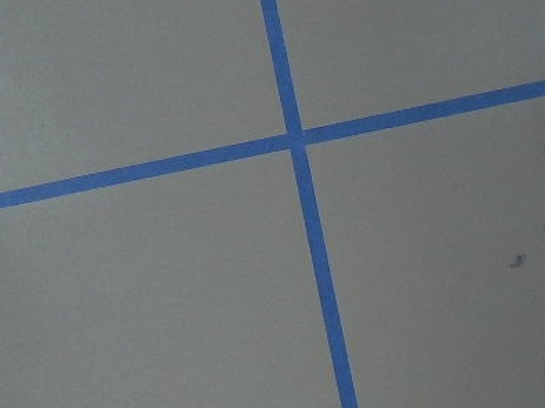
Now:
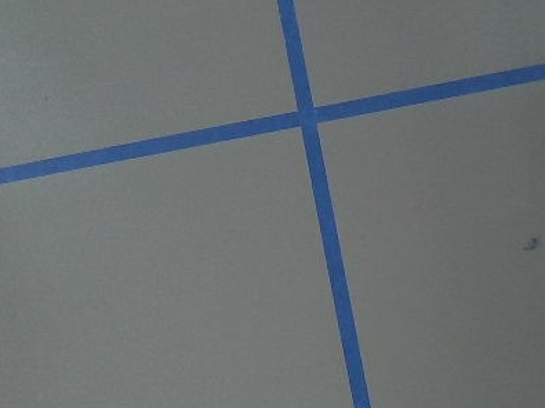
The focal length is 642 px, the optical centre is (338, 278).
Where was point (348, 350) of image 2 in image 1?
[338, 367]
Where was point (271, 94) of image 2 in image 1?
[260, 117]
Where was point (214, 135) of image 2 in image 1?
[206, 158]
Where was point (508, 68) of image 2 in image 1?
[493, 88]
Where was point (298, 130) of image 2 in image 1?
[287, 152]
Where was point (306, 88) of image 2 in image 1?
[295, 111]
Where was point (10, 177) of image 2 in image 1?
[8, 201]
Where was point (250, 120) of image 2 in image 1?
[240, 143]
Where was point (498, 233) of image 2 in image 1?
[484, 251]
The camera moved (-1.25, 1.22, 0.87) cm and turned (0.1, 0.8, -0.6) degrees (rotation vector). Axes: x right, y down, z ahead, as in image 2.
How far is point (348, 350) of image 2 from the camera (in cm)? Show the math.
Same point in image 1: (338, 367)
Lens distortion: small
Corrected for the turn = (338, 367) rotated by (-0.1, -0.8, 0.6) degrees = (328, 368)
Parallax in x = 328 - 348 = -20 px
Pixels from centre = 328 - 338 = -10 px
Depth = (focal length · move right - pixels from centre · move ahead) / parallax = (642 · (-1.25) - (-10) · 0.87) / (-20) = (-802.5 - (-8.7)) / (-20) = -793.8 / (-20) = 39.7 cm
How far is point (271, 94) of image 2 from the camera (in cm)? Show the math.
Same point in image 1: (260, 117)
Lens distortion: small
Corrected for the turn = (260, 117) rotated by (-0.1, -0.8, 0.6) degrees = (253, 117)
Parallax in y = 117 - 94 = 23 px
Pixels from centre = 117 - 278 = -161 px
Depth = (focal length · move down - pixels from centre · move ahead) / parallax = (642 · 1.22 - (-161) · 0.87) / 23 = (783.24 - (-140.07)) / 23 = 923.31 / 23 = 40.1 cm
